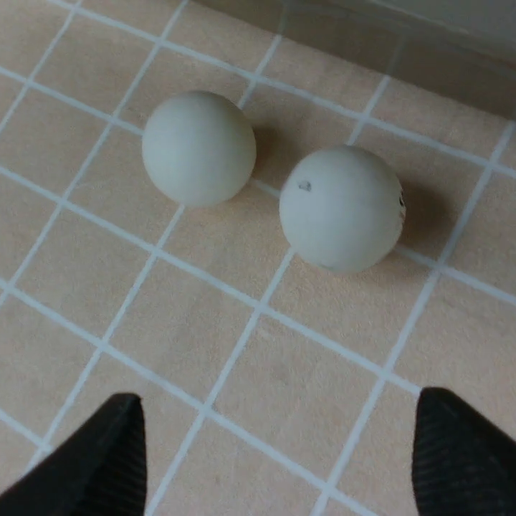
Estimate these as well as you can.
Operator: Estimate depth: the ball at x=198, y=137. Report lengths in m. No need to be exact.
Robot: I'd say 0.21 metres.
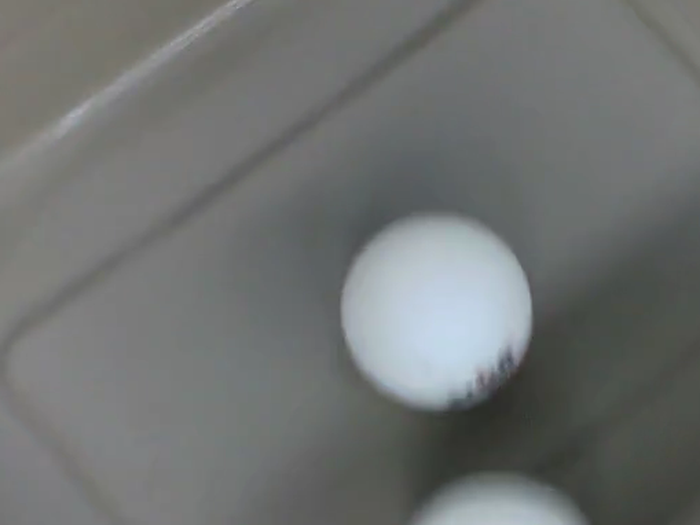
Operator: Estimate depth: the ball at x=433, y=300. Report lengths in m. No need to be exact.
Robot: I'd say 0.25 metres.
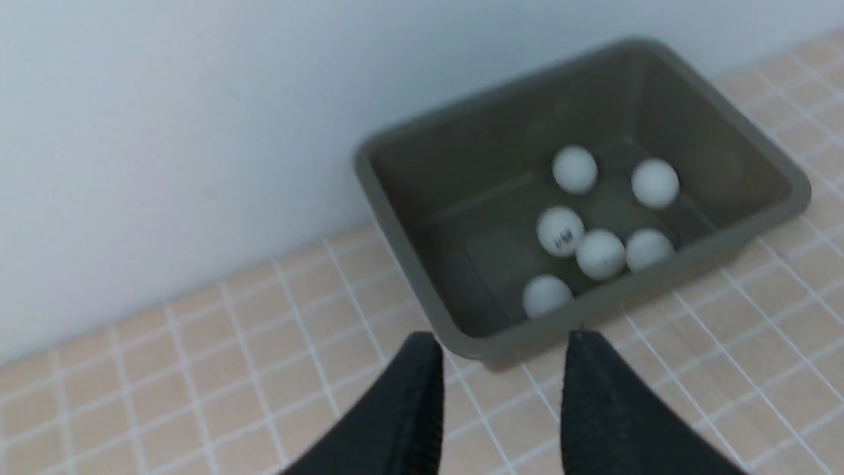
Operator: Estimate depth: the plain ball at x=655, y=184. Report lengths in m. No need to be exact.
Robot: I'd say 0.61 metres.
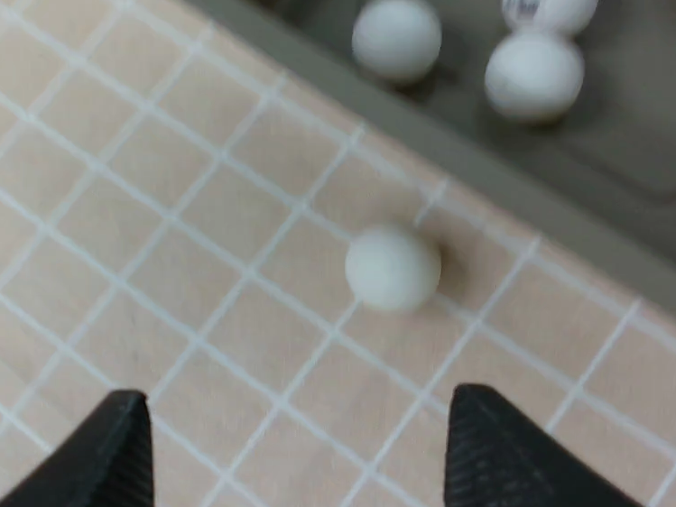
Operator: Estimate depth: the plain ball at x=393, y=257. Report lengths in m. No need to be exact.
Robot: I'd say 0.33 metres.
